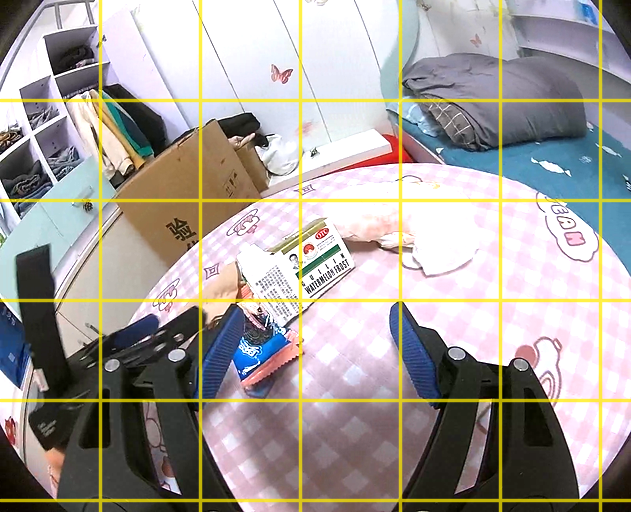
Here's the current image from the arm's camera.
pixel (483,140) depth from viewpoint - 645 mm
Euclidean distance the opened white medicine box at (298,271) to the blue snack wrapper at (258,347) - 61 mm
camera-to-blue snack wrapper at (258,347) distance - 150 mm
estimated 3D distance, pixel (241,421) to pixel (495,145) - 990 mm
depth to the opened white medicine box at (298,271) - 174 mm
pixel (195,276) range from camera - 270 mm
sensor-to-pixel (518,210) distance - 159 mm
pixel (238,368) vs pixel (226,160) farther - pixel (226,160)
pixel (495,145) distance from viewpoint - 654 mm
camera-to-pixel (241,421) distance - 126 mm
